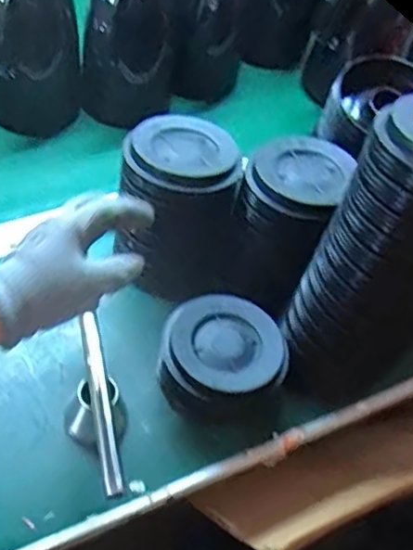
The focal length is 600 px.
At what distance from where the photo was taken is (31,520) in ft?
1.647

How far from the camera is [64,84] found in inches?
33.03

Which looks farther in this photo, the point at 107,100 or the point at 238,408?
the point at 107,100

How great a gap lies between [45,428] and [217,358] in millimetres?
185

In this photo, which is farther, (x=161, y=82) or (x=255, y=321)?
(x=161, y=82)

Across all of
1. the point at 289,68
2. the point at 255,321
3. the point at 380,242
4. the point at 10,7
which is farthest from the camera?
the point at 289,68

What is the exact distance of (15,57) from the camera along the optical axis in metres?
0.763

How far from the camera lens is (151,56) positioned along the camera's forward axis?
0.828 metres

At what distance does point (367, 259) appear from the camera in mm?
555

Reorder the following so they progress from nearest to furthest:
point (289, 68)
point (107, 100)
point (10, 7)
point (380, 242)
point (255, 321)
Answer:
point (380, 242) → point (255, 321) → point (10, 7) → point (107, 100) → point (289, 68)

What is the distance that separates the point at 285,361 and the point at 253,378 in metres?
0.036

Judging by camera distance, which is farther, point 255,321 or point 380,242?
point 255,321

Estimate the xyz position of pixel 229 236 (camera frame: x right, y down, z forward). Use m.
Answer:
(0.023, -0.039, 0.700)

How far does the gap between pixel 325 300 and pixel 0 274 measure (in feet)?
1.036

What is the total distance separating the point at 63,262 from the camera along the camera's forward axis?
16.45 inches

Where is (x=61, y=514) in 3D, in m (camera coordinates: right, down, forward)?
(-0.131, 0.219, 0.513)

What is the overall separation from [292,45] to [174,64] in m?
0.225

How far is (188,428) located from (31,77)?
50.2cm

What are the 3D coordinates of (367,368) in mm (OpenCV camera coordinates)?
(157, 97, 622)

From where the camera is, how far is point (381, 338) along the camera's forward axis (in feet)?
2.001

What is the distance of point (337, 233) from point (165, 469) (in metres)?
0.274

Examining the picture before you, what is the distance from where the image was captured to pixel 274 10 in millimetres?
953

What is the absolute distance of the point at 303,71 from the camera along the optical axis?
3.279 ft
